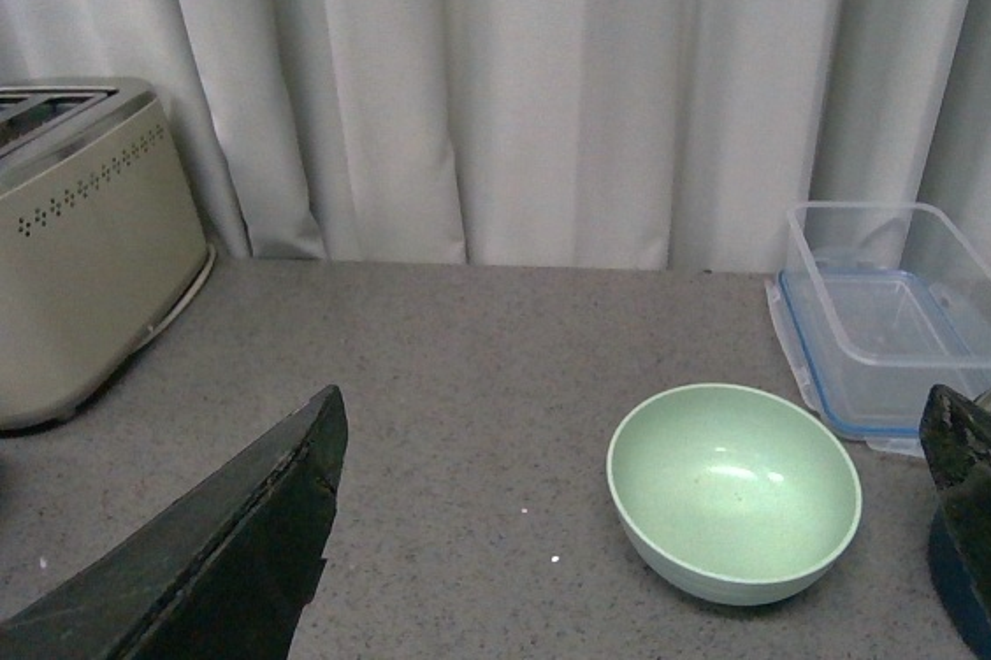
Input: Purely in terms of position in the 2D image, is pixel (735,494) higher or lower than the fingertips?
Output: lower
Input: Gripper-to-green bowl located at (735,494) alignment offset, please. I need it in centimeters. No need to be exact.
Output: right: 10 cm, then down: 27 cm
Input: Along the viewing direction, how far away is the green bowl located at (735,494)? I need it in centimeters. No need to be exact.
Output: ~43 cm
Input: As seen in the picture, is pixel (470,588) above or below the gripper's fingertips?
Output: below
